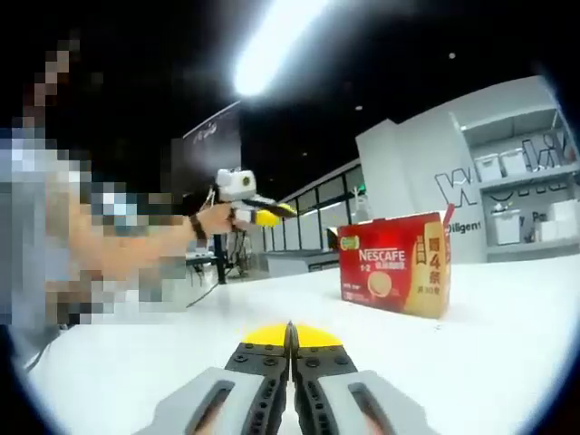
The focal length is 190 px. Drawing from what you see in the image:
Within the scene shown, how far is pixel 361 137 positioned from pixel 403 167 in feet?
2.996

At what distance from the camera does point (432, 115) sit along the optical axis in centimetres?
165.4

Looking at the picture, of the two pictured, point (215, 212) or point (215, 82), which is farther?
point (215, 82)

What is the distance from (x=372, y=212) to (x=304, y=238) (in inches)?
114.89

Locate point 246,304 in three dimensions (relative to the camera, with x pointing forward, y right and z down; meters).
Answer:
(0.449, -0.115, 0.172)

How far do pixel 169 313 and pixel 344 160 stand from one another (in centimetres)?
391.5

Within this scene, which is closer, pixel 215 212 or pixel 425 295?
pixel 425 295

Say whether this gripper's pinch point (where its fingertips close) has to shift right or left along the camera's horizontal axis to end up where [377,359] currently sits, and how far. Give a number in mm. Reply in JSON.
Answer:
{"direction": "right", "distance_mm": 84}

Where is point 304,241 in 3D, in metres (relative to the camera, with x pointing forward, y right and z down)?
(5.340, 0.333, 0.170)

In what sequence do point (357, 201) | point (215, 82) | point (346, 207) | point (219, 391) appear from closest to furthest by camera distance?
1. point (219, 391)
2. point (215, 82)
3. point (357, 201)
4. point (346, 207)

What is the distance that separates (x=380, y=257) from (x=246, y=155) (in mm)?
3434

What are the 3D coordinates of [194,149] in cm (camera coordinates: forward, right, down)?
(76.6, -46.9, -41.6)

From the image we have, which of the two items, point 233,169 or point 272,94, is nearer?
point 233,169

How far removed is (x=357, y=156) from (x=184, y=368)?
390.8cm

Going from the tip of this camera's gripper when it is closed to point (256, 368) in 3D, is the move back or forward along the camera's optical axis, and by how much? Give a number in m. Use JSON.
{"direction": "back", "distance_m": 0.066}

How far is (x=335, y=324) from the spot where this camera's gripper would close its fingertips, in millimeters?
191

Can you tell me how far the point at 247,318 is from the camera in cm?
34.3

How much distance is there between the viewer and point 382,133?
225.6 cm

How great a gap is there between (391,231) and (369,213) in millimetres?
2545

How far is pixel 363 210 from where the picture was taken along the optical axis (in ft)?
8.042

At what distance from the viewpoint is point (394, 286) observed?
0.293 meters

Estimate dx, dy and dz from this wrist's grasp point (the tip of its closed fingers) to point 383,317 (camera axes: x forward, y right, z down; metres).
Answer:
(0.150, 0.145, 0.085)

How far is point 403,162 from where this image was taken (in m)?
2.117

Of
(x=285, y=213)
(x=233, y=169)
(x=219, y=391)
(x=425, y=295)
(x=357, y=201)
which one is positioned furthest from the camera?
(x=357, y=201)

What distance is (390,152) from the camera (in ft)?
7.252

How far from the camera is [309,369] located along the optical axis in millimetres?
62

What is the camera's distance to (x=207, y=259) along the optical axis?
696mm
